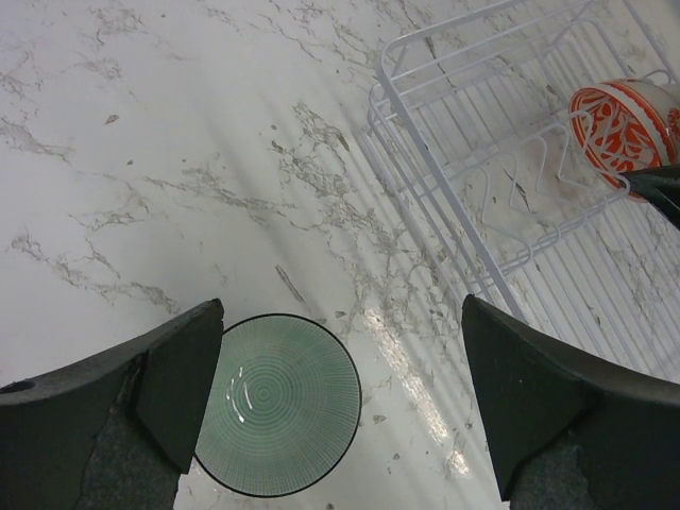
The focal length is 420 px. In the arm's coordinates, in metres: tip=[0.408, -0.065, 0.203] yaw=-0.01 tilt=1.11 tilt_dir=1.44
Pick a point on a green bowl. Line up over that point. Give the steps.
Green bowl: at (279, 425)
Where the gripper would land: (298, 328)
Gap right in the image ≈ -0.008 m
Gap up in the image ≈ -0.066 m
Image right, in the arm's axes = (cos(yaw), sin(yaw)) = (cos(-0.01), sin(-0.01)) = (1.000, -0.010)
Image up, in the arm's axes = (-sin(yaw), cos(yaw)) = (0.010, 1.000)
Move = gap right × image right + gap up × image up = -0.008 × (1.000, -0.010) + (-0.066) × (0.010, 1.000) = (-0.009, -0.066) m
Target = tip + move = (0.408, -0.065) + (-0.009, -0.066) = (0.399, -0.131) m
Length of the move = √((-0.009)² + (-0.066)²) = 0.067 m
Lined up to begin with (within 0.02 m)? 0.067 ≥ 0.02, so no
